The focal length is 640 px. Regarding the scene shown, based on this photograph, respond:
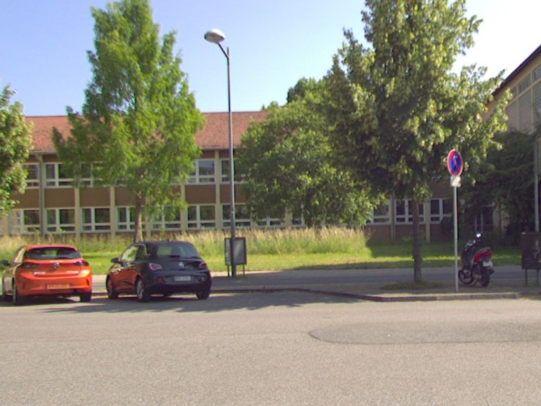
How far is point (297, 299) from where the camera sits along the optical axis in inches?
625

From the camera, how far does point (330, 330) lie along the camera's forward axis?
8.70m

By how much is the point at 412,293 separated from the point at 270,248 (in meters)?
17.7

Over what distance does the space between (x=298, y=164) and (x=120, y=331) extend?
2611 centimetres

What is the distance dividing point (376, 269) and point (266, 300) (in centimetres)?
841

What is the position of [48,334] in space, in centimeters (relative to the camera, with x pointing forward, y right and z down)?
(970, -318, 187)

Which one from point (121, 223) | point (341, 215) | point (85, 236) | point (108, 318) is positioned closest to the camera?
point (108, 318)

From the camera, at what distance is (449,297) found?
13.3 metres

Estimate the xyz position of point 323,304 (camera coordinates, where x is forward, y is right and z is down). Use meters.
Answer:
(13.88, 1.18, 2.17)

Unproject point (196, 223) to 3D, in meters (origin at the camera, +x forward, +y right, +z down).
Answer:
(52.61, -5.76, 1.65)

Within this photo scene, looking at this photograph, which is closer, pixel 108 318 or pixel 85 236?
pixel 108 318

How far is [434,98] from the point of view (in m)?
14.4

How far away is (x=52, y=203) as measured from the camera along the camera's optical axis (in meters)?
54.0

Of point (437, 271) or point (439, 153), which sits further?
point (437, 271)

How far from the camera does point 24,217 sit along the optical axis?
6175 centimetres

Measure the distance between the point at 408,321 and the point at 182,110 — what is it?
88.8ft

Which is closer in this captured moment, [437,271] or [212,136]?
[437,271]

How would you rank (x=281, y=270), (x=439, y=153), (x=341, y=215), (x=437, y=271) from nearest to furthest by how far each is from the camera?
(x=439, y=153) < (x=437, y=271) < (x=281, y=270) < (x=341, y=215)

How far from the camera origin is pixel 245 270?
2414 cm

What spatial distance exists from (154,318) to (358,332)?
4.77m

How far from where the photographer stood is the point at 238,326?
9715 mm

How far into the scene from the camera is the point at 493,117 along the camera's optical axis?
48.3 feet

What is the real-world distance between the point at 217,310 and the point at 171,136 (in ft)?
78.6
